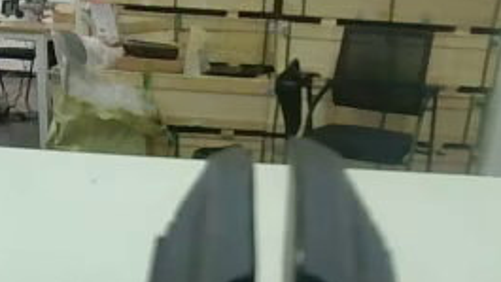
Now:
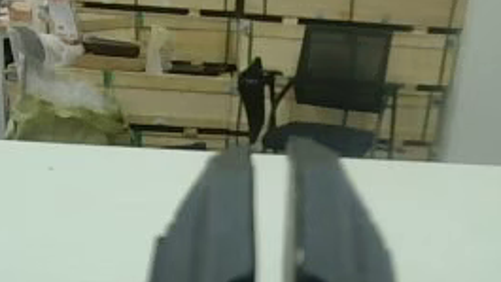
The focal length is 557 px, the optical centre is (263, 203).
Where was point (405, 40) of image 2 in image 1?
[447, 41]
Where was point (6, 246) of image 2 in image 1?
[49, 264]
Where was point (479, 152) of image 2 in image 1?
out of view
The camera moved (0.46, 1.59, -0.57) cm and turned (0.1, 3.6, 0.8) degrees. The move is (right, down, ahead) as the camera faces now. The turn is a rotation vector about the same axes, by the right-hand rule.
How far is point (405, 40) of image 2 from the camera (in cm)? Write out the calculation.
Match in image 1: (447, 41)
Lens distortion: small
With the camera's turn undone = (447, 41) rotated by (-0.1, -3.6, -0.8) degrees = (407, 43)
Shift in y = 43 − 40 = 3 px, too small to triangulate
Depth by eye ≈ 260.0 cm
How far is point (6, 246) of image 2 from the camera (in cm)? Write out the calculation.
Match in image 1: (49, 264)
Lens distortion: small
With the camera's turn undone = (49, 264) rotated by (-0.1, -3.6, -0.8) degrees = (9, 270)
Shift in y = 270 − 246 = 24 px
Pixels from centre = 270 − 203 = 67 px
Depth = (focal length × move down − pixels from centre × move ahead) ÷ shift = (557 × 1.59 − 67 × (-0.57)) ÷ 24 = (885.63 − (-38.19)) ÷ 24 = 923.82 ÷ 24 = 38.5 cm
